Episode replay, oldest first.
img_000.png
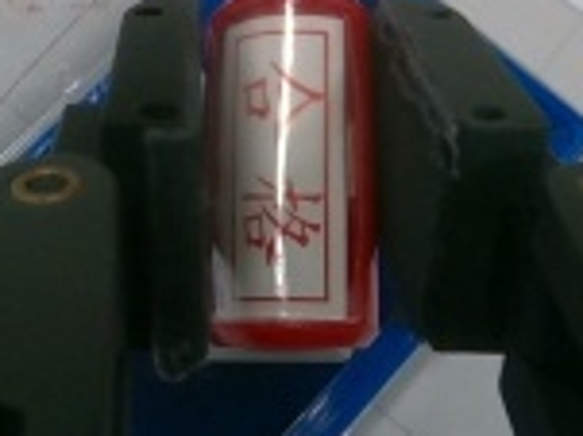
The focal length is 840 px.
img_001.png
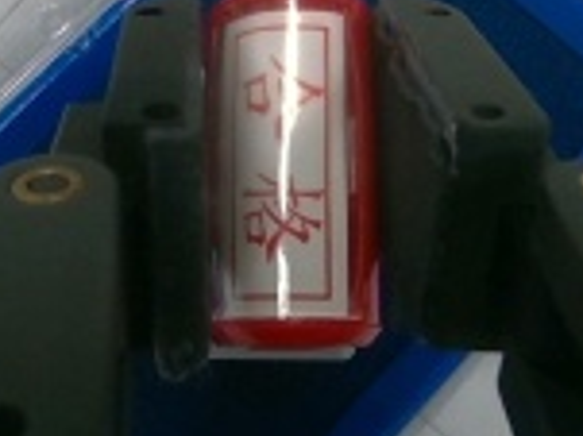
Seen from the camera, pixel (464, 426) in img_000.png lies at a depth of 18 centimetres.
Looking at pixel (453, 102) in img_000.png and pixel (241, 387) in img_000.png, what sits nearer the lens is pixel (453, 102) in img_000.png.
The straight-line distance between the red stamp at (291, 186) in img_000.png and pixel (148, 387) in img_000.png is 7 centimetres.
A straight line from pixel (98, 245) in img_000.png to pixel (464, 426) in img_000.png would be 12 centimetres long.
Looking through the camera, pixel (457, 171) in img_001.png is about 8 centimetres away.
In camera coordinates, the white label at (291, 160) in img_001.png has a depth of 10 centimetres.
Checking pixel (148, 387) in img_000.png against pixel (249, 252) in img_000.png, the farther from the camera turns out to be pixel (148, 387) in img_000.png.
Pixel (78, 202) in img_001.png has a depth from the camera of 8 centimetres.
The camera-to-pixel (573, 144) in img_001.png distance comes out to 14 centimetres.
